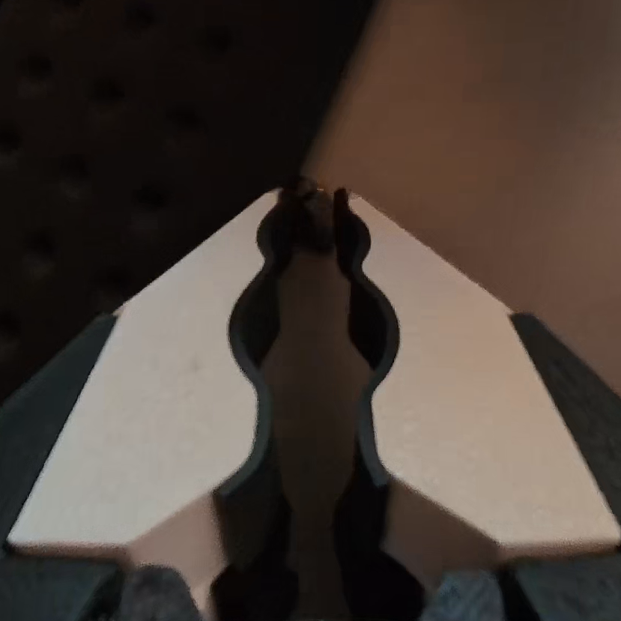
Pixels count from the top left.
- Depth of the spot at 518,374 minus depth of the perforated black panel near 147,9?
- About -67 mm.
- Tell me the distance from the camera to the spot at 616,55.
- About 139 mm.
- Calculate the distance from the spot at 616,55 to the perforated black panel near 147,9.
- About 118 mm.
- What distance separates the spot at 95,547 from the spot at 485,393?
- About 50 mm.
